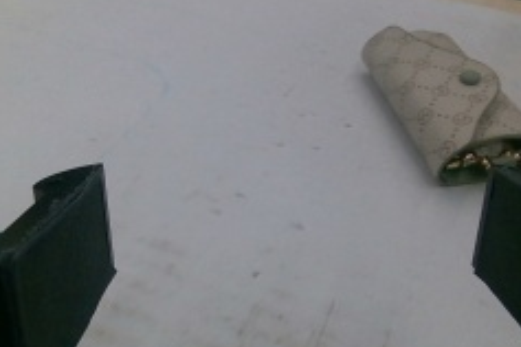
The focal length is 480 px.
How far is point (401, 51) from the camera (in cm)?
27.3
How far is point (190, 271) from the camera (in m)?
0.198
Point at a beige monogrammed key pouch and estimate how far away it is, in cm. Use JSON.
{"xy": [471, 132], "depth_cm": 22.0}
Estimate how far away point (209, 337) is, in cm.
17.8
